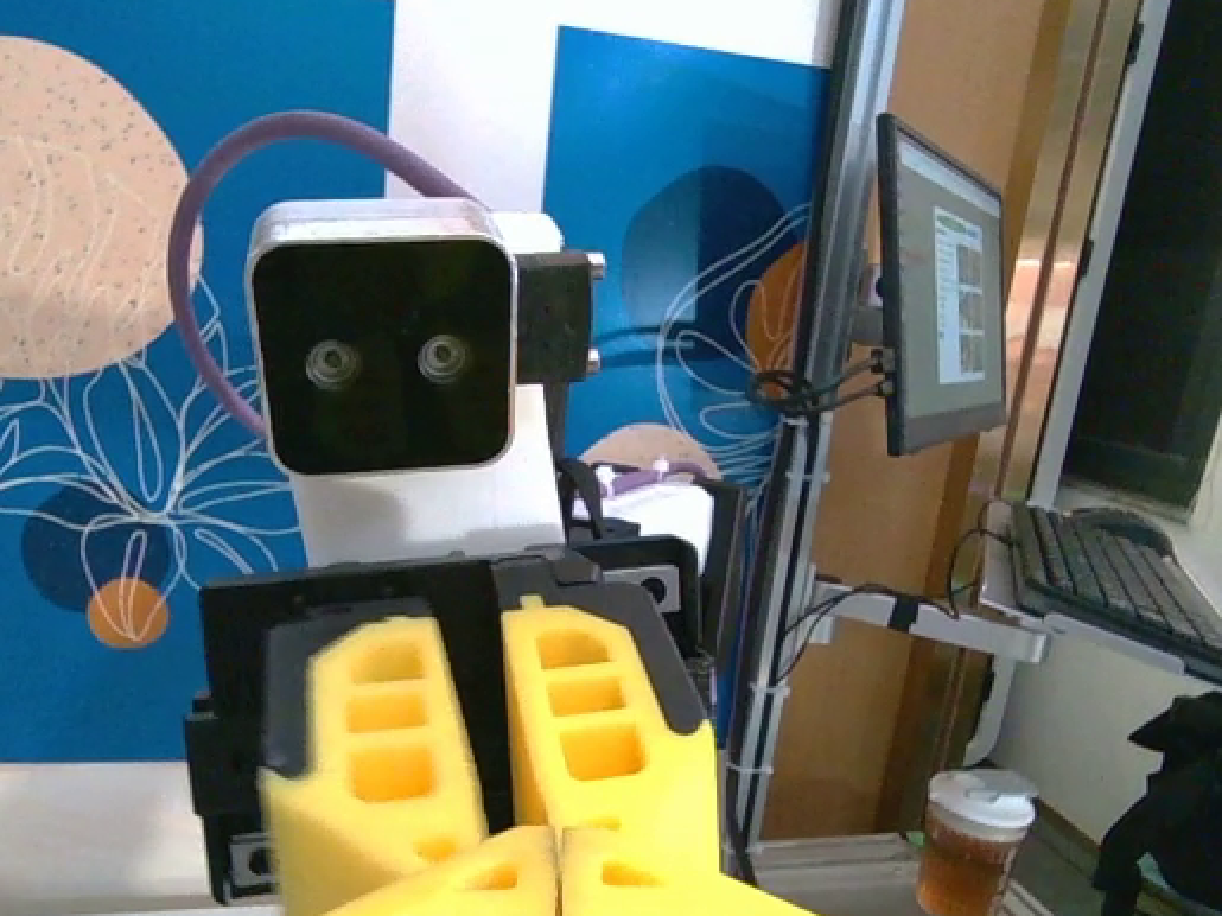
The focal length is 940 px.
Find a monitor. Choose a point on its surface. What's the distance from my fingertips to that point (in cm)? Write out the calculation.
Where the fingertips would meet: pixel (562, 875), depth ≈ 9.4 cm
Monitor: pixel (938, 210), depth ≈ 70.7 cm
Forward = object depth - fingertip depth = 70.7 - 9.4 = 61.3 cm
Right of the fingertips ≈ 29.7 cm
Down from the fingertips ≈ -27.7 cm
Distance = √(forward² + right² + down²) = √(61.3² + 29.7² + (-27.7)²) = 73.5 cm
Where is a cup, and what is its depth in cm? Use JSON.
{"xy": [981, 812], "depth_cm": 83.9}
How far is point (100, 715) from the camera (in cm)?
77.2
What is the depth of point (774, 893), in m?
0.902
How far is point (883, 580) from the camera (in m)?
1.141
